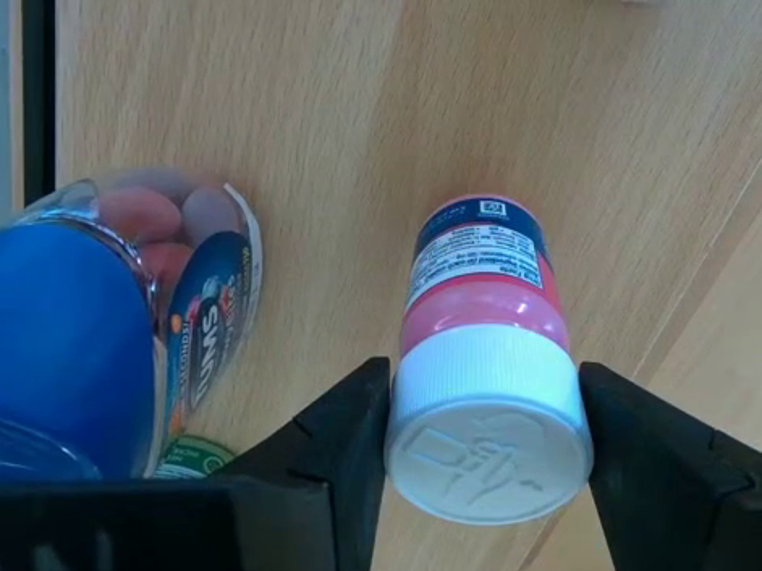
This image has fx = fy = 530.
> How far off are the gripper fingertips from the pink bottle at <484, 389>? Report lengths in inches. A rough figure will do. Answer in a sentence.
The pink bottle at <484, 389> lies roughly 1 in from the fingertips.
